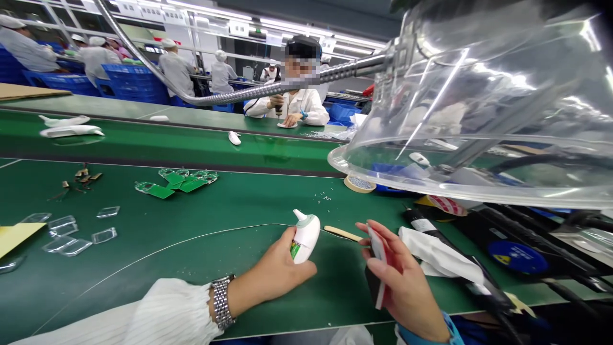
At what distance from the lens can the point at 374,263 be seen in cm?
15.9

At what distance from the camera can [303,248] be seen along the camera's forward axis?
211mm

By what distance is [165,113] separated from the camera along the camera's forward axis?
795 mm

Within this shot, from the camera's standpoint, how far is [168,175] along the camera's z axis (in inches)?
13.89

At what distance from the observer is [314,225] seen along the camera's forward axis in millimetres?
228

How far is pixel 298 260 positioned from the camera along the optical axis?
20.3 centimetres

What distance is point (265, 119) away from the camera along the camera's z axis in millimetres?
972

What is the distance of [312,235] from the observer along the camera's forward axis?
22.0 cm
